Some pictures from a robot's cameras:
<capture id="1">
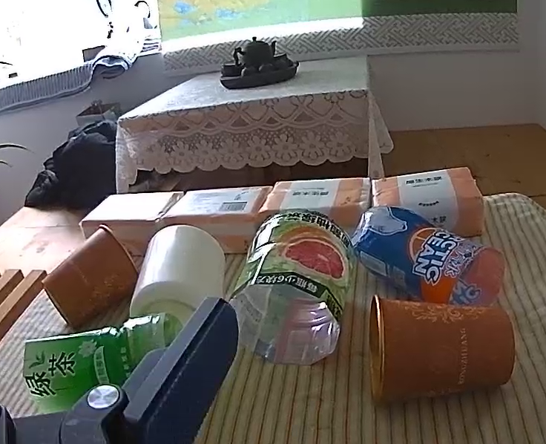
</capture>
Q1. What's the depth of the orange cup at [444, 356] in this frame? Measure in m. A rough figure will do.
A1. Depth: 0.25 m.

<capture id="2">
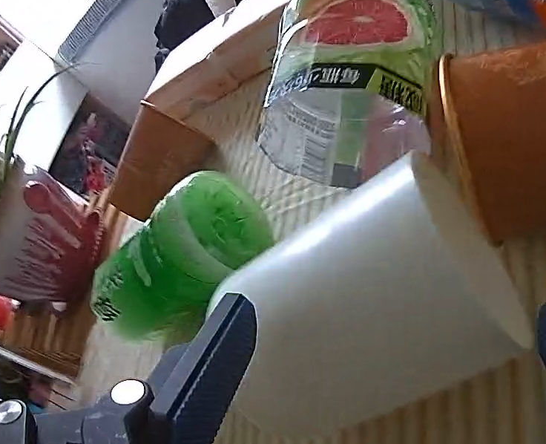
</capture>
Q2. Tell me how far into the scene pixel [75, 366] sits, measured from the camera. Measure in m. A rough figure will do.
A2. About 0.50 m.

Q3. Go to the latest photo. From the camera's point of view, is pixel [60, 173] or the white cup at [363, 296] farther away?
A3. That would be pixel [60, 173].

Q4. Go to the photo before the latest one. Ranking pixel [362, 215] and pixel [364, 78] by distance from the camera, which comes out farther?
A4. The farther one is pixel [364, 78].

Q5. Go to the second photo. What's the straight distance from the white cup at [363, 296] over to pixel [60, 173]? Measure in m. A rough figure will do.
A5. They're about 2.80 m apart.

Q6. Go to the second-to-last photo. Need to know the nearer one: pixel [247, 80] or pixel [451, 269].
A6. pixel [451, 269]

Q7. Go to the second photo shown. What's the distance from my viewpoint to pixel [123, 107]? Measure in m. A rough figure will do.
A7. That's 2.76 m.

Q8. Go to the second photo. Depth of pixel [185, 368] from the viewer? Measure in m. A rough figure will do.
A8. Looks like 0.09 m.

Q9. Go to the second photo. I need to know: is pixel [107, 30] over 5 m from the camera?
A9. Nope

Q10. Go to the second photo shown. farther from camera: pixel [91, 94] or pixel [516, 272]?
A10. Pixel [91, 94] is farther.

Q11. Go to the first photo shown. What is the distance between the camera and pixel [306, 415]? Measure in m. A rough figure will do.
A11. 0.29 m from the camera.

